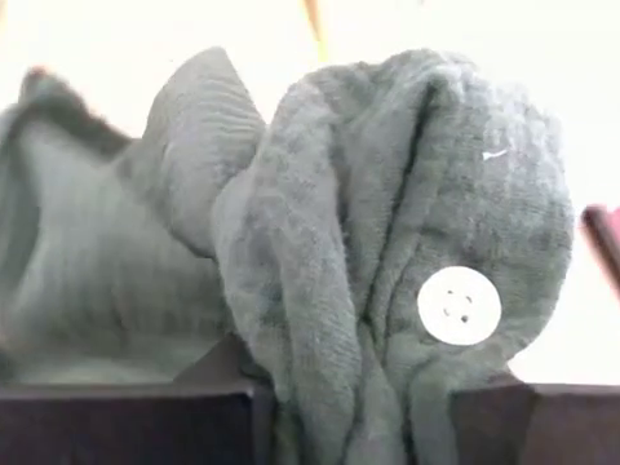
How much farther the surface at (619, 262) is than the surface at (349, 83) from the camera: 306 millimeters.
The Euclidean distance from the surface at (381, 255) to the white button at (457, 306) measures 15 millimeters.
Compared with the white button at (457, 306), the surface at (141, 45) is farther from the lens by 189 millimeters.
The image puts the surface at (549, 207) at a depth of 75 millimeters.
